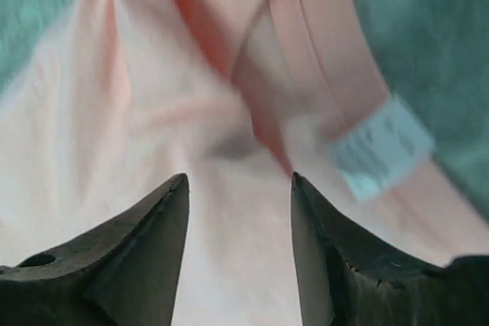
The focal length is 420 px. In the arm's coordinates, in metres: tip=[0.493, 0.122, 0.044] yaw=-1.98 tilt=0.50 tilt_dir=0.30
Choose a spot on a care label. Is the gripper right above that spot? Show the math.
Care label: at (383, 150)
Spot straight below the gripper: (262, 148)
Offset right in the image ≈ 0.047 m
Offset up in the image ≈ 0.007 m
Image right, in the arm's axes = (cos(yaw), sin(yaw)) = (cos(-1.98), sin(-1.98)) = (-0.398, -0.917)
Image up, in the arm's axes = (-sin(yaw), cos(yaw)) = (0.917, -0.398)
Move = offset right × image right + offset up × image up = 0.047 × (-0.398, -0.917) + 0.007 × (0.917, -0.398) = (-0.012, -0.046) m
Target = tip + move = (0.493, 0.122) + (-0.012, -0.046) = (0.481, 0.076) m
Length of the move = √((-0.012)² + (-0.046)²) = 0.048 m
Lined up (within 0.02 m)? 0.048 ≥ 0.02, so no
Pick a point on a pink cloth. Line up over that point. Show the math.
Pink cloth: at (207, 55)
Spot straight below the gripper: (262, 148)
Offset right in the image ≈ -0.021 m
Offset up in the image ≈ 0.038 m
Image right, in the arm's axes = (cos(yaw), sin(yaw)) = (cos(-1.98), sin(-1.98)) = (-0.398, -0.917)
Image up, in the arm's axes = (-sin(yaw), cos(yaw)) = (0.917, -0.398)
Move = offset right × image right + offset up × image up = -0.021 × (-0.398, -0.917) + 0.038 × (0.917, -0.398) = (0.043, 0.004) m
Target = tip + move = (0.493, 0.122) + (0.043, 0.004) = (0.536, 0.126) m
Length of the move = √(0.043² + 0.004²) = 0.043 m
Already lined up (within 0.02 m)? 0.043 ≥ 0.02, so no
